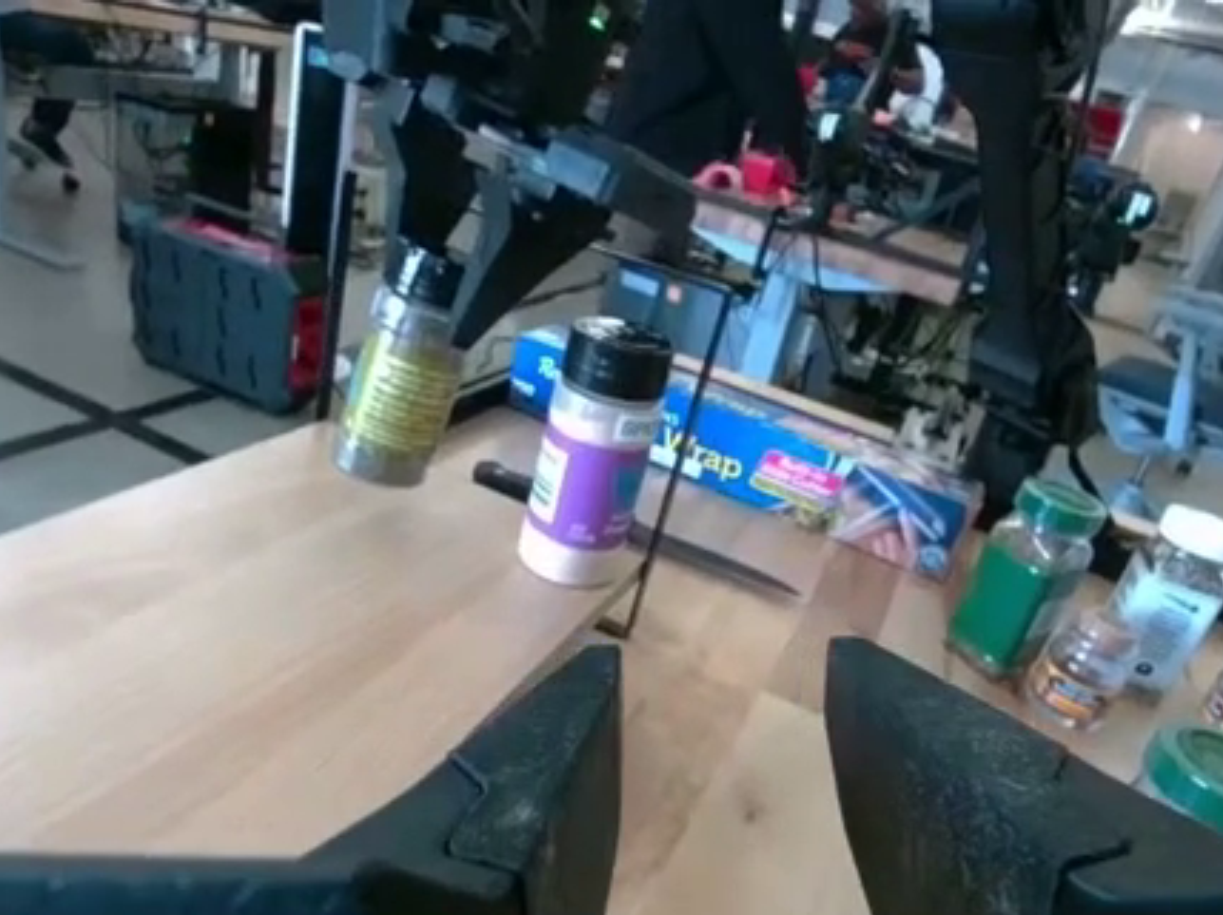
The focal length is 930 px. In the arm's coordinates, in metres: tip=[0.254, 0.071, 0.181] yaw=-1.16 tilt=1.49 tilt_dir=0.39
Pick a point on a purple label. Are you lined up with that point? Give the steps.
Purple label: pixel (588, 474)
Spot straight below the gripper: below the image
Offset right in the image: about -0.009 m
Offset up in the image: about 0.268 m
Image right, in the arm's axes = (cos(yaw), sin(yaw)) = (cos(-1.16), sin(-1.16)) = (0.399, -0.917)
Image up, in the arm's axes = (-sin(yaw), cos(yaw)) = (0.917, 0.399)
Move = offset right * image right + offset up * image up = -0.009 * (0.399, -0.917) + 0.268 * (0.917, 0.399) = (0.242, 0.115) m
New position = tip + move = (0.254, 0.071) + (0.242, 0.115) = (0.496, 0.186) m
Distance to move = sqrt(0.242^2 + 0.115^2) = 0.268 m
Lined up (within 0.02 m)? 0.268 >= 0.02, so no
